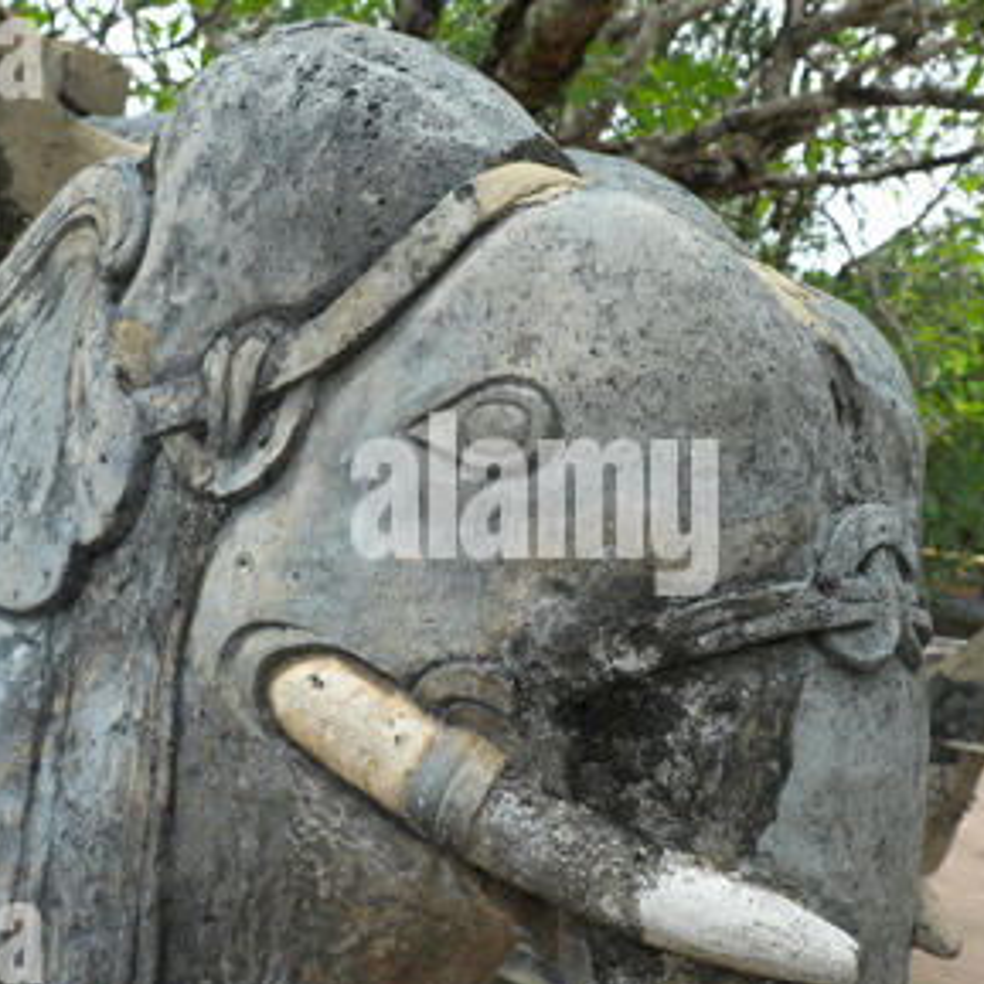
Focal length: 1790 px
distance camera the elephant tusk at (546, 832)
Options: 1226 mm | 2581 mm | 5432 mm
1226 mm
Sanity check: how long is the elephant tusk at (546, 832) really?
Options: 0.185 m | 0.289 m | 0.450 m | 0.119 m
0.450 m
